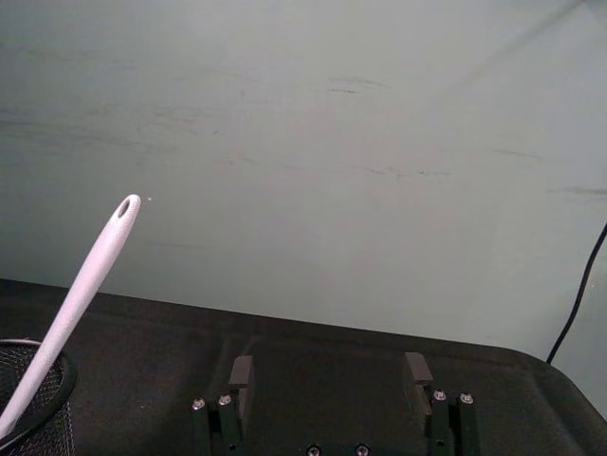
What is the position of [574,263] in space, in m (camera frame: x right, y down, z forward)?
(0.496, 0.064, 0.677)

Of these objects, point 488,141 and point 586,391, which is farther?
point 586,391

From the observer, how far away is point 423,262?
0.707 meters

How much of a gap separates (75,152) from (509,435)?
31.38 inches

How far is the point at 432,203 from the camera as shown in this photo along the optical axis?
670 millimetres

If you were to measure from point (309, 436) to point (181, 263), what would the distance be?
53.7cm

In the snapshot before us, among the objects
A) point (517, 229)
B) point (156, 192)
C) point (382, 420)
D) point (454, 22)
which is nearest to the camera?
point (382, 420)

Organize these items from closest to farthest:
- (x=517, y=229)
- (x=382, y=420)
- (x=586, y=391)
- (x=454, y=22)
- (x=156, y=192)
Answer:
(x=382, y=420) < (x=454, y=22) < (x=517, y=229) < (x=156, y=192) < (x=586, y=391)

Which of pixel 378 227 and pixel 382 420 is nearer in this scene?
pixel 382 420

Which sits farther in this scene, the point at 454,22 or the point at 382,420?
the point at 454,22

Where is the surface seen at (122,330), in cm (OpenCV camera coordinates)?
(-18.7, 10.5, 38.5)

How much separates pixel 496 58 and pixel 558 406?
1.643 ft

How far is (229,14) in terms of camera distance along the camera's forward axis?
0.608m

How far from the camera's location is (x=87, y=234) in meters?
0.759

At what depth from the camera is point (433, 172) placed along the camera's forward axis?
65.2 centimetres

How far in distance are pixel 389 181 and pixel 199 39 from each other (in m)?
0.405

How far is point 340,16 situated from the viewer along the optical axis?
0.591 meters

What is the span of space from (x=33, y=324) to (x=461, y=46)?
2.248 ft

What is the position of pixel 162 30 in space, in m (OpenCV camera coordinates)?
(-0.238, -0.335, 0.627)

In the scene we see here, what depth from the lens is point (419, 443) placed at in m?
0.309

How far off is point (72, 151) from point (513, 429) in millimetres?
804

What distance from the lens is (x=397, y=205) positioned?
67.7 cm

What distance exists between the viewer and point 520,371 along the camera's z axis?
395mm
